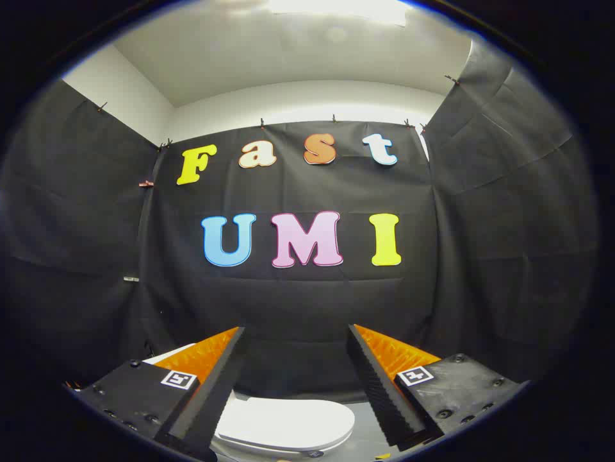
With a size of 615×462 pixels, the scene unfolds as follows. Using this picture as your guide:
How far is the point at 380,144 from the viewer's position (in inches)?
46.41

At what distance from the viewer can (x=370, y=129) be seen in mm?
1234

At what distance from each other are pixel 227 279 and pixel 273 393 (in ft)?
2.64

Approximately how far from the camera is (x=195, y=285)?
3.261ft

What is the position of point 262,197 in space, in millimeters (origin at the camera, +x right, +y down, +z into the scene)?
(-246, -212, 1137)

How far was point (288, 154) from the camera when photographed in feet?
4.04

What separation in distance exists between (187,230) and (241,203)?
0.38 meters

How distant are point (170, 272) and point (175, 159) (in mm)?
974

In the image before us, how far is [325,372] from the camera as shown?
33.24 inches

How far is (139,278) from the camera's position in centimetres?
98.8

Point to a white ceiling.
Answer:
[292, 58]

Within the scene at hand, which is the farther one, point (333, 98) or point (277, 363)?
point (333, 98)

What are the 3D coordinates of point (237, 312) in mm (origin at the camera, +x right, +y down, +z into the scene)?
(-348, 471, 943)

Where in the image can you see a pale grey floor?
(360, 432)

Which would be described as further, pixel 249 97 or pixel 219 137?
pixel 249 97

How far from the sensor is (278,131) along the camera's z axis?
52.04 inches

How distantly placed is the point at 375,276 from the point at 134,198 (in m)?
1.62

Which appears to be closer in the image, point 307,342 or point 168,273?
point 307,342

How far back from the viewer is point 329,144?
4.055 feet
